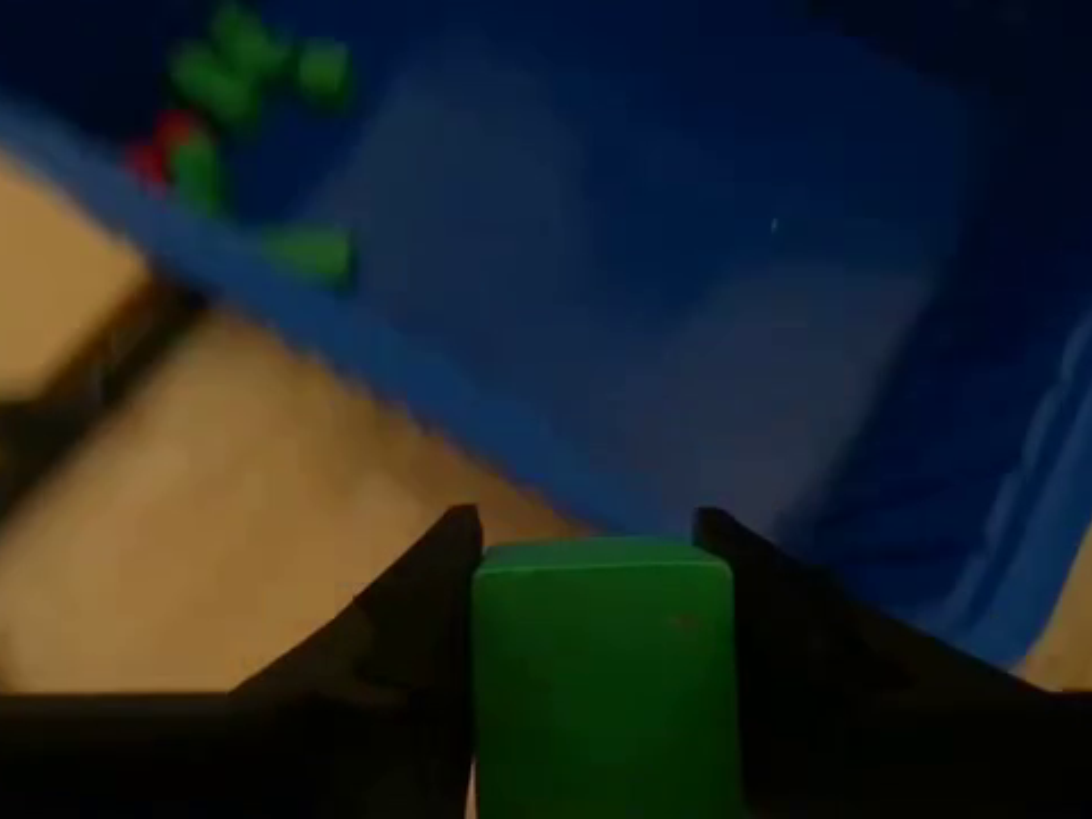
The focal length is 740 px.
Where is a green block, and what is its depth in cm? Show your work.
Pixel: (604, 610)
Edge pixels: (474, 679), (735, 679)
Size in the image = 735 − 474 = 261 px
Actual size ≈ 3.0 cm
Distance from the camera = focal length × actual size ÷ size in the image = 740 × 3.0 ÷ 261 = 8.5 cm
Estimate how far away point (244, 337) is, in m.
0.499
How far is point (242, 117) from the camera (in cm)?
49.9
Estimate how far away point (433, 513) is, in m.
0.450
